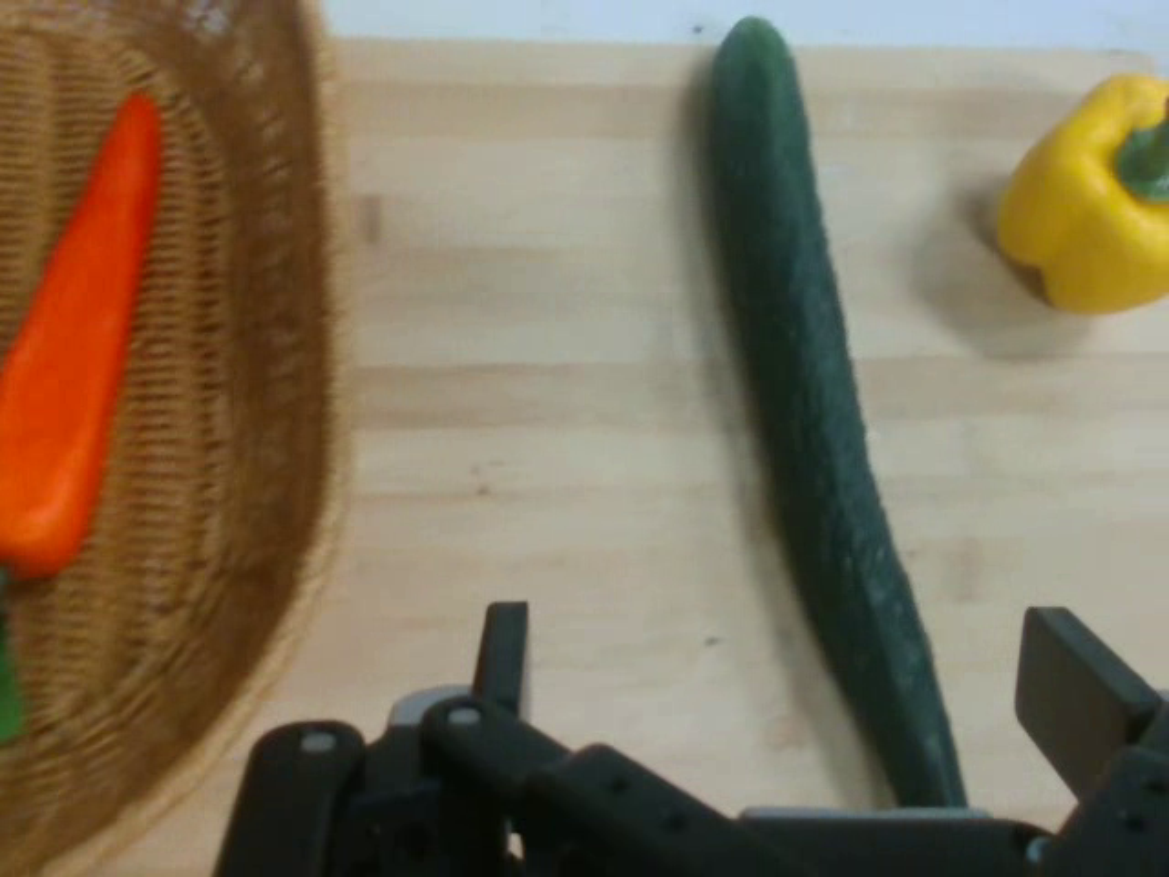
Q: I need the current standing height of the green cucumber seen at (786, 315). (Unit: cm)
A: It's 4.1 cm tall.
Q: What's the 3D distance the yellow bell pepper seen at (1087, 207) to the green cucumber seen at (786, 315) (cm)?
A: My estimate is 11.3 cm.
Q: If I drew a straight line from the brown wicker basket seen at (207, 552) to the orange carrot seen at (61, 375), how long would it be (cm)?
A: The distance is about 7.4 cm.
